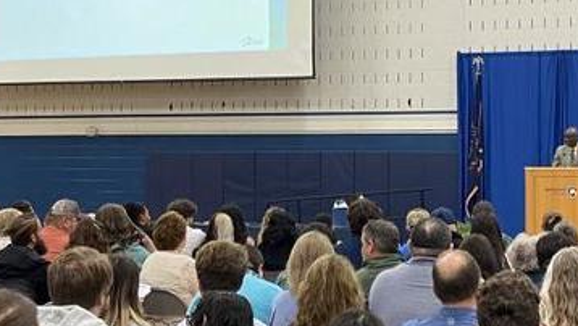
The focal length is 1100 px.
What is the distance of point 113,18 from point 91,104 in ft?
4.89

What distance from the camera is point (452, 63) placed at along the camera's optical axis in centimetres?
1450

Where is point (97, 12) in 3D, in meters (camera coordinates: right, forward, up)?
(-2.78, 15.95, 2.20)

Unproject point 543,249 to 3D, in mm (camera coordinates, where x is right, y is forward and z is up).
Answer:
(1348, 5817, -457)

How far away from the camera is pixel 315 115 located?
15.2 metres

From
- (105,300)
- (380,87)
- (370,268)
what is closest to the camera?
(105,300)

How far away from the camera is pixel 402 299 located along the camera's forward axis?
498 cm

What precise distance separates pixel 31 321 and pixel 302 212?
1283cm

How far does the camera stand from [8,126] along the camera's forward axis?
17.2 metres

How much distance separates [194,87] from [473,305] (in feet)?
39.7

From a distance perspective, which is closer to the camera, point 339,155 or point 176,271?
point 176,271

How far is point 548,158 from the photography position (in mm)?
13977

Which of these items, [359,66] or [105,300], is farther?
[359,66]

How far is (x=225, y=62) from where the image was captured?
49.5 feet

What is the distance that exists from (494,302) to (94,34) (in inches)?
539

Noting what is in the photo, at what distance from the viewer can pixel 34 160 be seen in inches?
668

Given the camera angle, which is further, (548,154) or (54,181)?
(54,181)

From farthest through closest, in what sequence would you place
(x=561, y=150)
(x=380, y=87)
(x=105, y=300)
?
1. (x=380, y=87)
2. (x=561, y=150)
3. (x=105, y=300)

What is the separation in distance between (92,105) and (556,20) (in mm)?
6993

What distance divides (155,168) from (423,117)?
4047mm

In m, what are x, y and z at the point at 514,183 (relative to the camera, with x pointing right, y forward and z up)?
(2.90, 14.11, -0.26)

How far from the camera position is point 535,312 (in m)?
2.93

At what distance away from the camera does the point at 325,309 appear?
4089mm
